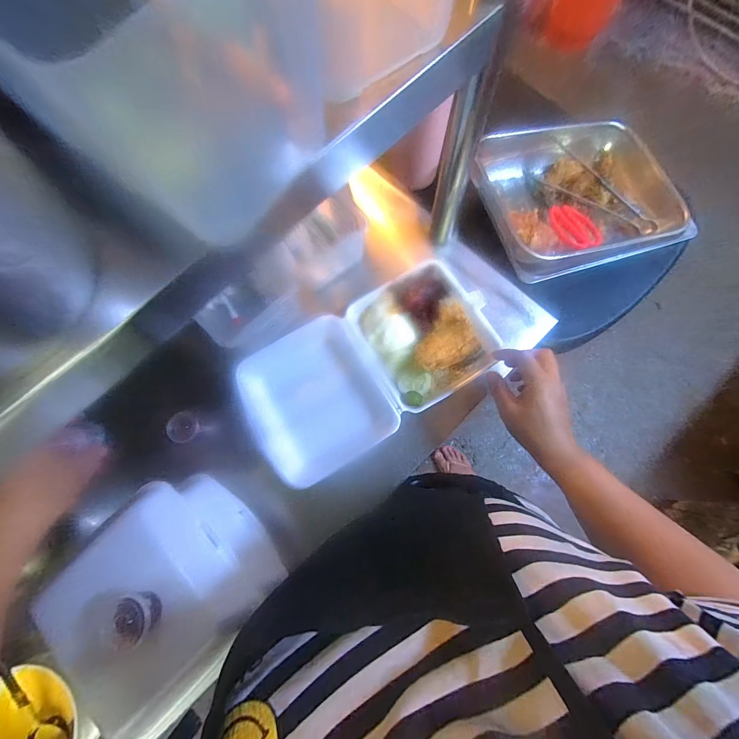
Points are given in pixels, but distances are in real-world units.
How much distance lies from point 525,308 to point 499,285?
5.3cm

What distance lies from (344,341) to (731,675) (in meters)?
0.424

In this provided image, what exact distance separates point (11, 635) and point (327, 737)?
0.443 m

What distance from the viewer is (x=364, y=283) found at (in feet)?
1.778

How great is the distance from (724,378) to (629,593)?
1.545 metres

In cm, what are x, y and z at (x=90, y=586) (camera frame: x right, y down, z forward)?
(-25.3, 19.6, 30.6)

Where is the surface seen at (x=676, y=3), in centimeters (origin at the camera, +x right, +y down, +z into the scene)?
(131.7, -156.9, 144.9)

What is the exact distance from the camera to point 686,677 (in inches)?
6.15

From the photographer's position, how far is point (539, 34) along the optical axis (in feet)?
5.682

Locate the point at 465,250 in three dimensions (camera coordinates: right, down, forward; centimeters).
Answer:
(15.4, -18.9, 53.9)

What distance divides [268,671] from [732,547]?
118.4 centimetres

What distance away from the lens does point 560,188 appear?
60.8cm

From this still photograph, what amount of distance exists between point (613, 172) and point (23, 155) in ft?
2.690

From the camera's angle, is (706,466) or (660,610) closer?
(660,610)

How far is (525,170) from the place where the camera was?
632 mm

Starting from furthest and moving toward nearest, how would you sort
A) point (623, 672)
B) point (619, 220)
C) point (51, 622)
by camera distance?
point (619, 220)
point (51, 622)
point (623, 672)

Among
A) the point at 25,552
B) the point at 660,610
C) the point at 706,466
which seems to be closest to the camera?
the point at 660,610

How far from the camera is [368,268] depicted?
0.546 m

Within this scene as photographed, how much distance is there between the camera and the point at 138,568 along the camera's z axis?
0.313 meters

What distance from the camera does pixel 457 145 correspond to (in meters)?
0.382

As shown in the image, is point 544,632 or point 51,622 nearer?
point 544,632

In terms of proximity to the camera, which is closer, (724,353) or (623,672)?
(623,672)

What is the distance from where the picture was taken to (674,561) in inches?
11.52
